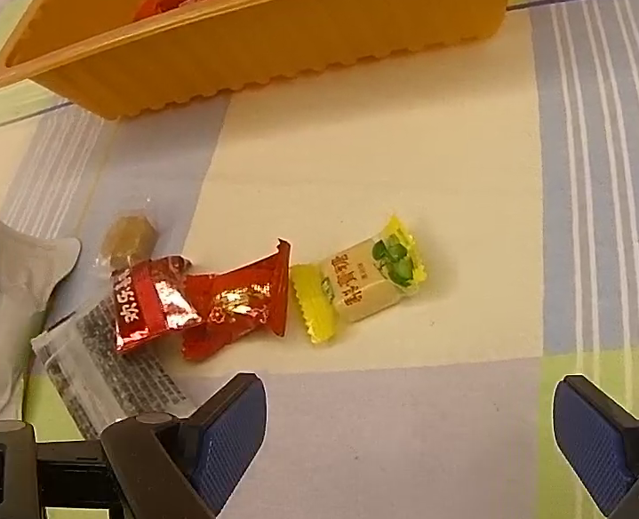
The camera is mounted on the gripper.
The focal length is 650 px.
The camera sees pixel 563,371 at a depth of 18.9 centimetres.
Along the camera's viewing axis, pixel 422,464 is 19.2 centimetres out.
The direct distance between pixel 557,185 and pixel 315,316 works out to 9.8 centimetres.
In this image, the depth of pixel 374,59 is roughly 29.9 centimetres.
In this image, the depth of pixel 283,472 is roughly 20.8 centimetres.
